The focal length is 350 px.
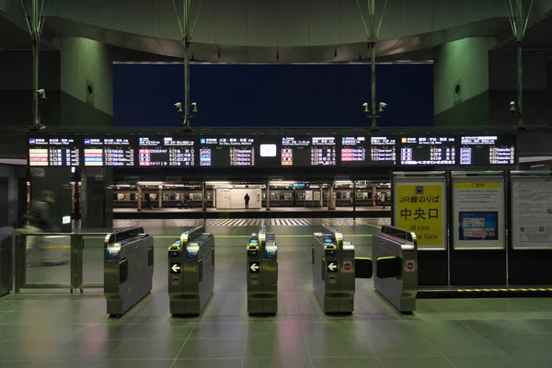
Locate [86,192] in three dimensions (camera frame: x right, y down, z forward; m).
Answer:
(-7.81, 0.36, 14.57)

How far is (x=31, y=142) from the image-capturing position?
24.4 ft

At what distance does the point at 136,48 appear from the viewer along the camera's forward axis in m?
11.6

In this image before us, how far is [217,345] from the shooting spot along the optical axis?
4.32 metres

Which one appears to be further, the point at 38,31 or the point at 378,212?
the point at 378,212

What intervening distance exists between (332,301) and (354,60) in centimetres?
969

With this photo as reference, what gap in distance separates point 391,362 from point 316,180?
2380 centimetres

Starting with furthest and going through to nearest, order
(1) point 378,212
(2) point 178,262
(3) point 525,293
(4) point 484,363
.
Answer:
(1) point 378,212
(3) point 525,293
(2) point 178,262
(4) point 484,363

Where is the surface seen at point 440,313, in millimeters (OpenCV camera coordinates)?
(2594, 2042, 5570)

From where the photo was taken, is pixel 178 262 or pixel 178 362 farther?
pixel 178 262

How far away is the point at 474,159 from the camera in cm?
741

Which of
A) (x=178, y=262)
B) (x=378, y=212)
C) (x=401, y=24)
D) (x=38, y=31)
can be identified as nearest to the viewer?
(x=178, y=262)

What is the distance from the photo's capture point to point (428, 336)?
4602mm

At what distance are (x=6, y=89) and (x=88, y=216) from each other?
18.1 feet

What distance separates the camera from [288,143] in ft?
24.9

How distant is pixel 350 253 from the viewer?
550 centimetres

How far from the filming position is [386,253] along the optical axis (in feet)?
20.5

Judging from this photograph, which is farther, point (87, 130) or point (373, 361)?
point (87, 130)

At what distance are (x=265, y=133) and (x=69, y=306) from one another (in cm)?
480

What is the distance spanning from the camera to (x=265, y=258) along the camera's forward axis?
549 cm

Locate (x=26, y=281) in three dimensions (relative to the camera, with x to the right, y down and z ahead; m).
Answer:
(-5.02, 1.95, 7.09)

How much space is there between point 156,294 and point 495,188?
6778 mm

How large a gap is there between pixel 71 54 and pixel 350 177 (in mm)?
18236
